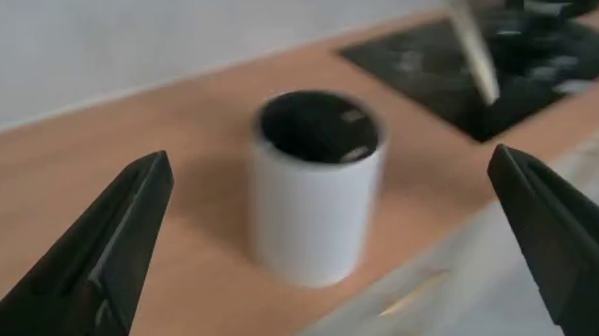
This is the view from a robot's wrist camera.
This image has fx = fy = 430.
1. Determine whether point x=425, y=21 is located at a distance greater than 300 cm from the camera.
No.
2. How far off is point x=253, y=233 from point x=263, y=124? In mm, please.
201
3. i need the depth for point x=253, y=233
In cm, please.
58.8
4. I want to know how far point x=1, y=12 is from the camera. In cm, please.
64.9
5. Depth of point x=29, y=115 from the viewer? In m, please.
0.758
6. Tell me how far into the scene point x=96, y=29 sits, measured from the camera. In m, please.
0.749
